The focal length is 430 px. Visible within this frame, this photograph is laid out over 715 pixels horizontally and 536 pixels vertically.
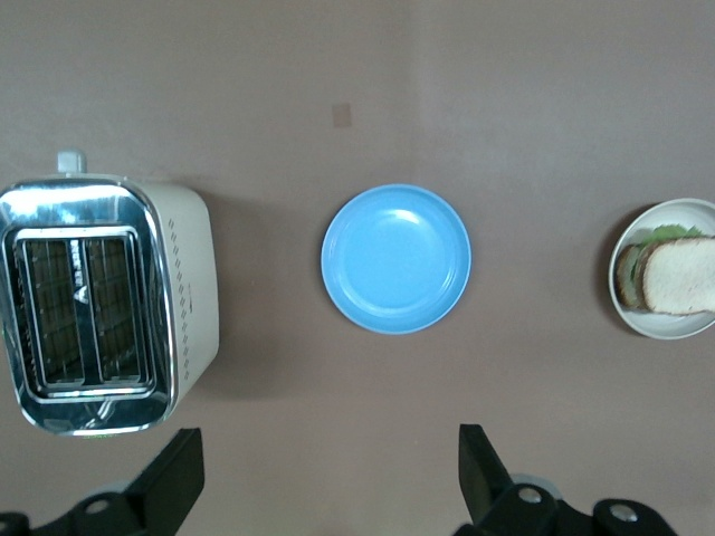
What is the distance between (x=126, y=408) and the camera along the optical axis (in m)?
0.419

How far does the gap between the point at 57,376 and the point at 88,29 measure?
0.417 meters

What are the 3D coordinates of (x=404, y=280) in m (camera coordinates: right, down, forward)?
(0.060, 0.011, 0.593)

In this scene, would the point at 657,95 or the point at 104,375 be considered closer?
the point at 104,375

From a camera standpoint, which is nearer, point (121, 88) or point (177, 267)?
point (177, 267)

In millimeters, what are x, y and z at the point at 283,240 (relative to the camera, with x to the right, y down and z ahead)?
(-104, -43, 582)

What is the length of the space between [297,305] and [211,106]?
0.923 feet

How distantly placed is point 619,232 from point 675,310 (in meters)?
0.128

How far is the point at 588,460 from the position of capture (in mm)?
663

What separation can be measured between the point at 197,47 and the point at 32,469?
623 mm

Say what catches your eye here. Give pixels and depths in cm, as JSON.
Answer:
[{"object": "plate", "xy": [647, 321], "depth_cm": 62.3}]

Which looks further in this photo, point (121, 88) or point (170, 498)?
point (121, 88)

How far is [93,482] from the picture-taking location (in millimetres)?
619

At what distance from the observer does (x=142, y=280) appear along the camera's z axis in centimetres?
40.2

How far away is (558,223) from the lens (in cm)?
60.2

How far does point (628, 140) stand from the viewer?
589mm

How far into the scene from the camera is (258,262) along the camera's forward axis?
0.585m

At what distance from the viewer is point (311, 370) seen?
613 millimetres
